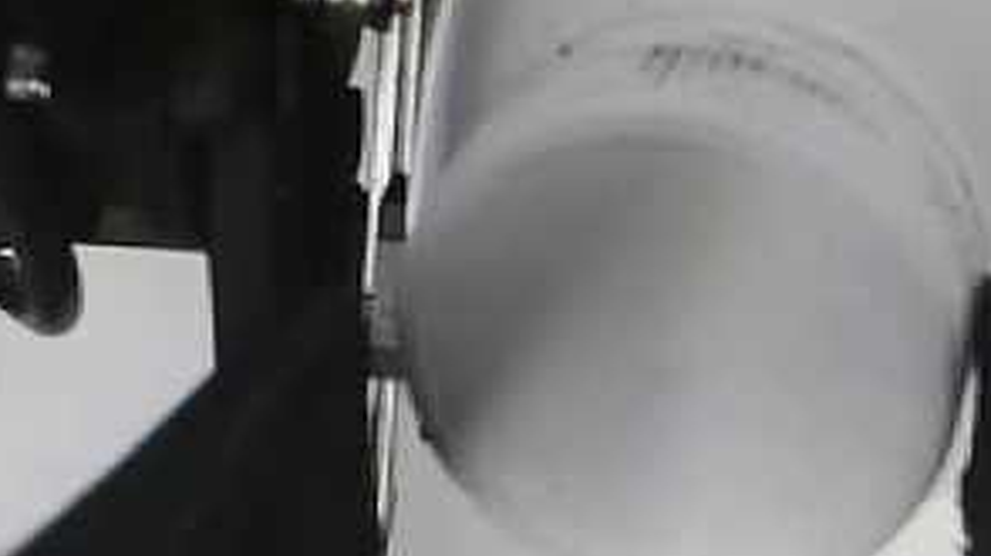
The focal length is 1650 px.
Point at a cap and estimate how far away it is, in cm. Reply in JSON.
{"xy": [682, 365], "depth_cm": 10.9}
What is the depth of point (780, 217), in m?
0.10
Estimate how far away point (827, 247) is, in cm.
10.4
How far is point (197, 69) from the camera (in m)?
0.15
